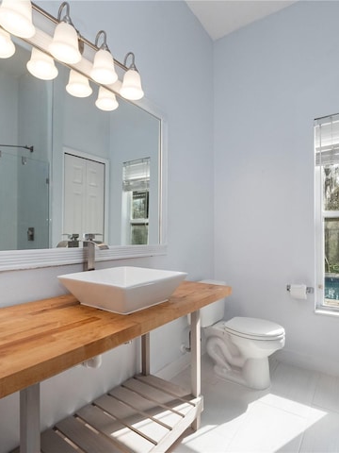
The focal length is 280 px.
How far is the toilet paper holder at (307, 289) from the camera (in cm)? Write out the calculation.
Edges: (286, 288), (313, 290)
Physical span ≈ 22.2 cm
Span in pixels = √((313 - 286)² + (290 - 288)²) = 27 px
Depth = focal length · physical span / span in pixels = 280 · 22.2 / 27 = 230.2 cm
